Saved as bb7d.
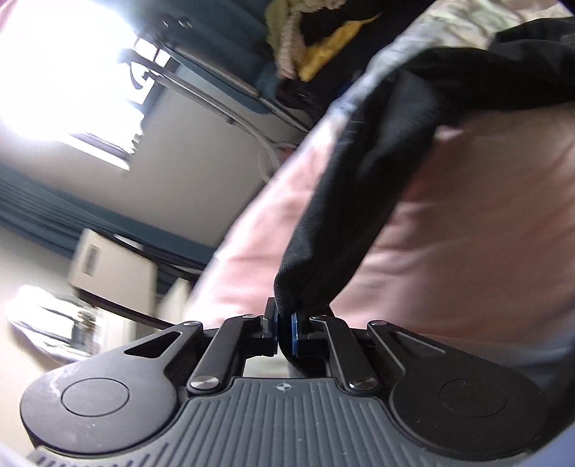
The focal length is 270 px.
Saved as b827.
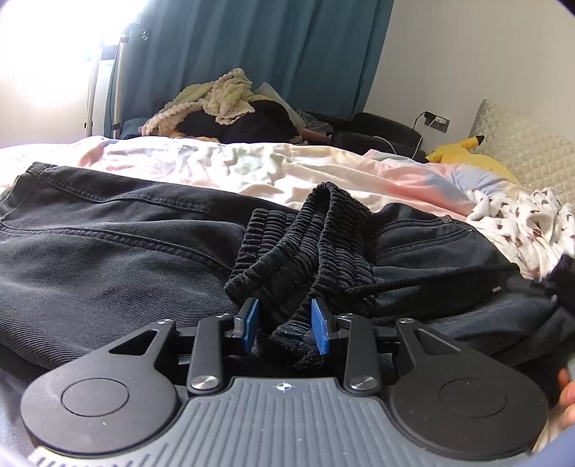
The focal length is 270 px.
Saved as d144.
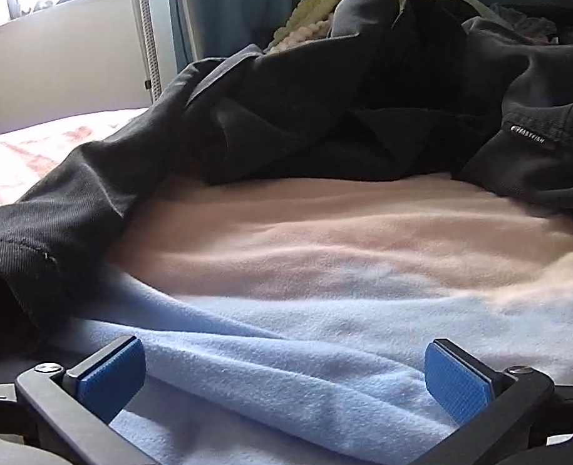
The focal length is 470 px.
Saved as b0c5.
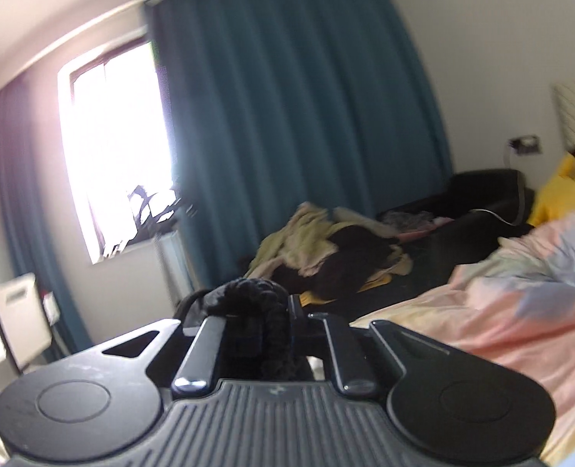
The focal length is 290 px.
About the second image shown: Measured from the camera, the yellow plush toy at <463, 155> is 832mm away.
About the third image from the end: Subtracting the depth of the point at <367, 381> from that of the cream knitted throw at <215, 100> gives 996mm.
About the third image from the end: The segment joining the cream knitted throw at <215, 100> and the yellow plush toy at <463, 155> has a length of 1059mm.
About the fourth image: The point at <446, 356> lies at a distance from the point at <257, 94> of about 1593mm.
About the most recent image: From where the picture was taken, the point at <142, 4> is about 1221mm away.
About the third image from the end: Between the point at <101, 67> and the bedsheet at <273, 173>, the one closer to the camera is the bedsheet at <273, 173>.
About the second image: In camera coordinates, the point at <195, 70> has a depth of 1199mm.
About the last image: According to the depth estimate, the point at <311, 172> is 1518mm from the camera.
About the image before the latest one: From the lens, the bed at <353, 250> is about 258mm away.
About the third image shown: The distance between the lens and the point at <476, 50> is 322mm.
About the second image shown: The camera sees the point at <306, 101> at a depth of 1617mm.
